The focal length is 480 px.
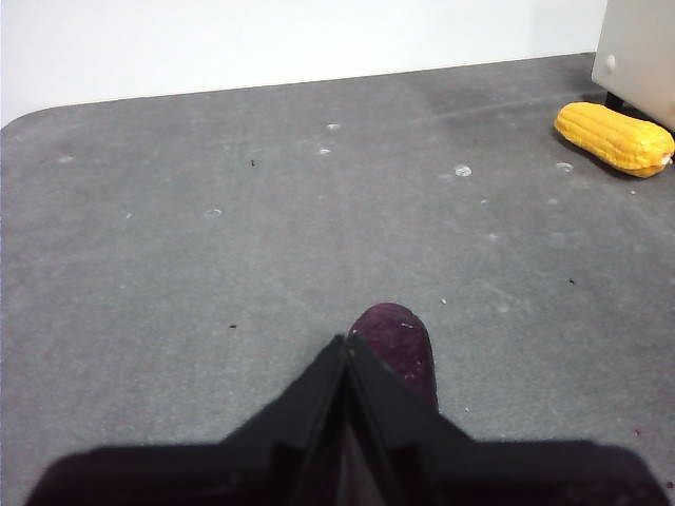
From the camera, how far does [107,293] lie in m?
0.333

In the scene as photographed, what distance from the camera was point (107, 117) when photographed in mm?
642

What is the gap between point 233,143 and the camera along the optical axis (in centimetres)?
54.0

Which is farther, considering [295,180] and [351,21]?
[351,21]

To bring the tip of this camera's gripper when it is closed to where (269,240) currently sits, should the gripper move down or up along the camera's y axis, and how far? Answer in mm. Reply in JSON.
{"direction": "up", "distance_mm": 40}

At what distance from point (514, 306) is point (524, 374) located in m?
0.054

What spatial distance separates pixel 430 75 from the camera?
0.698 metres

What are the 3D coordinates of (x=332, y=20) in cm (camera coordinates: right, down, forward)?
(-1.8, -33.1, 68.3)

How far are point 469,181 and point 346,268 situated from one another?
162mm

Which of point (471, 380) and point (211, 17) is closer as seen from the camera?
point (471, 380)

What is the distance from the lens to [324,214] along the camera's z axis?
1.316ft

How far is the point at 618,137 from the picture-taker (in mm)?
410

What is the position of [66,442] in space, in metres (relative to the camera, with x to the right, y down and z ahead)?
(-0.138, 0.094, 0.239)

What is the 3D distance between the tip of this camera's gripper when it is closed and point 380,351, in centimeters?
9.8

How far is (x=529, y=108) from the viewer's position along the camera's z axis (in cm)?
56.7

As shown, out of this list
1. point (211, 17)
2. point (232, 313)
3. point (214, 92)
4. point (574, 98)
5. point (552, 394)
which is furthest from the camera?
point (214, 92)

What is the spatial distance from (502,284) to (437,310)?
0.168 ft

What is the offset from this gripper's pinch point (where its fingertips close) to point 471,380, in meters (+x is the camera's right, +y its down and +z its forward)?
(0.066, 0.038, 0.132)

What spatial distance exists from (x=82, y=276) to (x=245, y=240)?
0.389ft

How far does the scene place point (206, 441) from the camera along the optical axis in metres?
0.234

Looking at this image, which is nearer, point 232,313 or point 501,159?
point 232,313

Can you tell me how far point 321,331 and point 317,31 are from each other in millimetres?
542

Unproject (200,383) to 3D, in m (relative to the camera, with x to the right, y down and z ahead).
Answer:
(-0.079, 0.071, 0.264)

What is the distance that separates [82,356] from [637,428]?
11.79 inches

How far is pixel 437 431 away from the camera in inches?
3.18

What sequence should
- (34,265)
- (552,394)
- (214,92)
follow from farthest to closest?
1. (214,92)
2. (34,265)
3. (552,394)

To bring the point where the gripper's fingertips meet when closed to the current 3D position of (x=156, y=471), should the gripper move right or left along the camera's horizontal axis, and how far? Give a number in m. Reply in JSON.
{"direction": "left", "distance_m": 0.022}
